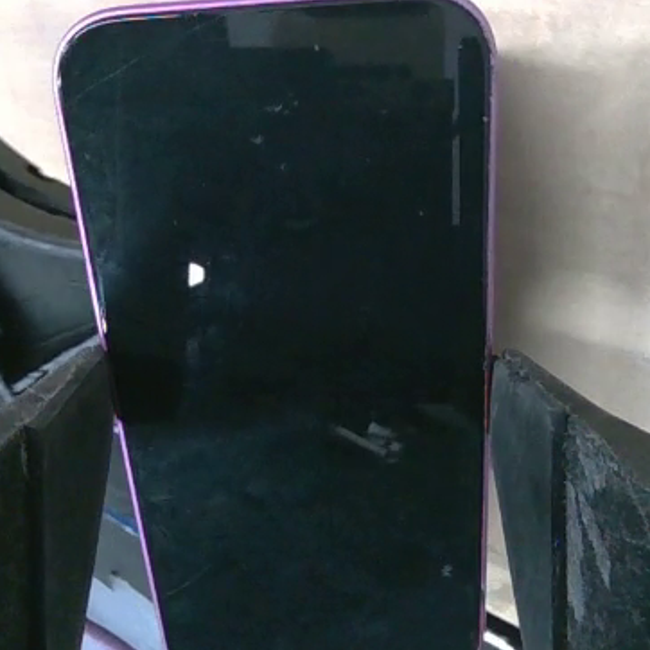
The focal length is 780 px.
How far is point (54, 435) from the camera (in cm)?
10.8
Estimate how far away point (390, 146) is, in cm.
12.8
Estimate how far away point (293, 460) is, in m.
0.149
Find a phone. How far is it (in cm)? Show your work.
Location: (279, 119)
Edge pixels: (103, 338), (489, 332)
Size in pixels = √((489 − 103)² + (338 − 332)²) = 386 px
Physical size ≈ 6.9 cm
Distance from the camera = focal length × physical size ÷ size in pixels = 780 × 6.9 ÷ 386 = 13.9 cm
